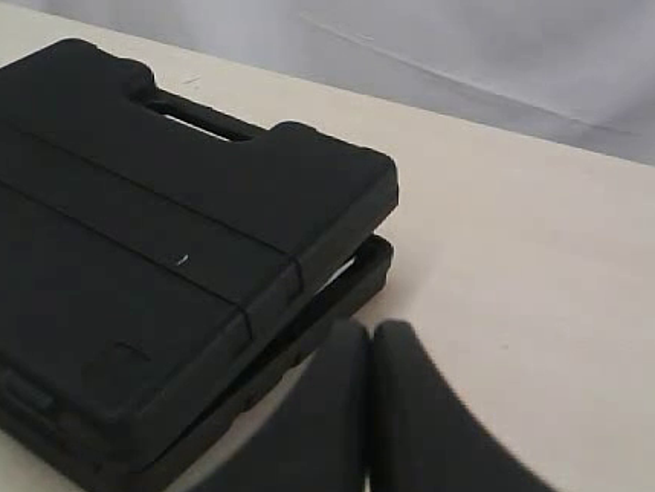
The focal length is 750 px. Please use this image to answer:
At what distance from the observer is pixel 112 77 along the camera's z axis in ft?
1.596

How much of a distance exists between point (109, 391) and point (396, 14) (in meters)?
0.802

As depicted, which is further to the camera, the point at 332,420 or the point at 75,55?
the point at 75,55

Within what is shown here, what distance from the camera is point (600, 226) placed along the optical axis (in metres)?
0.548

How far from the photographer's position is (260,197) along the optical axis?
39.6 centimetres

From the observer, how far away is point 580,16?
3.077ft

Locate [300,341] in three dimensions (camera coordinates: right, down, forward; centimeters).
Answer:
(-1.4, 4.9, 39.2)

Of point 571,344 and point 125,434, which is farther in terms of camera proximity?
point 571,344

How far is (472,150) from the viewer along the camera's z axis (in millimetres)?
637

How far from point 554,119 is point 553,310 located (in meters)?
0.626

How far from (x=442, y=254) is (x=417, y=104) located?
0.601 meters

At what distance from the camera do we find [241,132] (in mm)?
457

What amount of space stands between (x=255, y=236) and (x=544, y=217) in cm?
26.4

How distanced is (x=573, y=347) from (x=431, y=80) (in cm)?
67.0

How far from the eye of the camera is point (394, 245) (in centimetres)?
50.1

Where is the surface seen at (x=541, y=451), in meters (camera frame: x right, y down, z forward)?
(0.101, 0.096, 0.363)

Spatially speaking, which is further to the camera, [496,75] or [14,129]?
[496,75]

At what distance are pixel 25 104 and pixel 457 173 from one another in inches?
12.62

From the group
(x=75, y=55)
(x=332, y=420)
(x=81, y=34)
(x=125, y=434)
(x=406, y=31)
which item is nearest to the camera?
(x=332, y=420)

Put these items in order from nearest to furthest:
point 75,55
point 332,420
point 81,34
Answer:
point 332,420 < point 75,55 < point 81,34

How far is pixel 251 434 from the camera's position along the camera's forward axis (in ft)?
1.174

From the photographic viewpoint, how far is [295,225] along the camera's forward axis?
0.379m

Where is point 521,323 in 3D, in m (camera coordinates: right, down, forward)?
(0.114, 0.045, 0.444)
